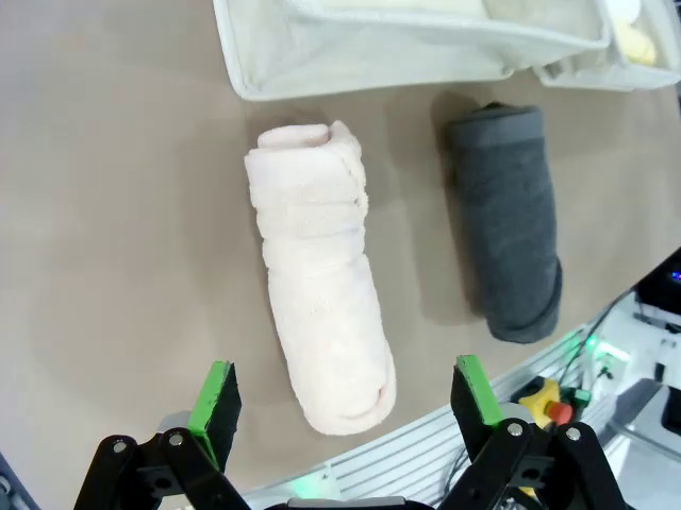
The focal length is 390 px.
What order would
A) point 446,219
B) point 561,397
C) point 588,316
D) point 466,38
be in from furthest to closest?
point 561,397
point 588,316
point 446,219
point 466,38

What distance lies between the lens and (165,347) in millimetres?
260

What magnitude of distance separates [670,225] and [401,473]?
69.0cm

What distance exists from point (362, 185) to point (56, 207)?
0.21 meters

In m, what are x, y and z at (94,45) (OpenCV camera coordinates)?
(-0.176, -0.156, 0.207)

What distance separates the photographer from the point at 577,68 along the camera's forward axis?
0.31 m

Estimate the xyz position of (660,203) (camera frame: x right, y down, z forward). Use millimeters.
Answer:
(583, -105, 522)

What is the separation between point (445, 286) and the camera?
0.34m

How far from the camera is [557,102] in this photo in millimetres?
375

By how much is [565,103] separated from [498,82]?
120 mm

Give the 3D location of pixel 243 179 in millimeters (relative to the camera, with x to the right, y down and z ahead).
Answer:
(-68, -59, 266)

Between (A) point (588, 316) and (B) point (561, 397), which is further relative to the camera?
(B) point (561, 397)

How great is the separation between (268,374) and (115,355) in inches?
4.75

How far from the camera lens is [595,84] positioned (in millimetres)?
381

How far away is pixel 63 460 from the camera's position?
0.772ft

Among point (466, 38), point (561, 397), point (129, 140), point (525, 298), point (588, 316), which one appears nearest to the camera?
point (466, 38)

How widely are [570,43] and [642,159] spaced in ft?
1.41

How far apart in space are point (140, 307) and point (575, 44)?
362mm

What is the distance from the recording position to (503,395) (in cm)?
61.9

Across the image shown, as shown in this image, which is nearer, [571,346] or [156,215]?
[156,215]

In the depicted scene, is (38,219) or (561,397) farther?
(561,397)

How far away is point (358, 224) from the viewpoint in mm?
237

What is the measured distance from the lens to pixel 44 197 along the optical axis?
8.33 inches
